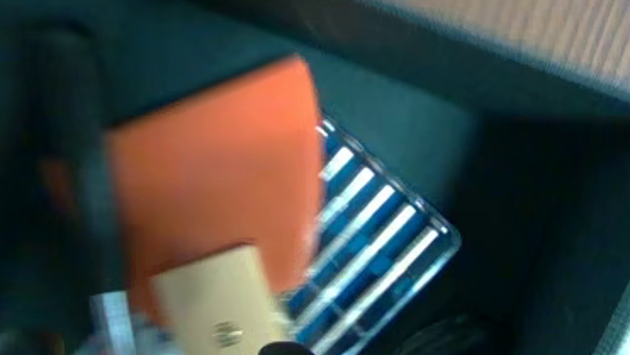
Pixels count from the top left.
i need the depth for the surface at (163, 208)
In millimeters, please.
180
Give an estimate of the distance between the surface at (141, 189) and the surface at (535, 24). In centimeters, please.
14.8
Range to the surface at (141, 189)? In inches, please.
7.2
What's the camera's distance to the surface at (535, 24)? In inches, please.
7.8
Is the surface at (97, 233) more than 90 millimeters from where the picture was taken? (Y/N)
Y.
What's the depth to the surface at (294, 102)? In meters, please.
0.180
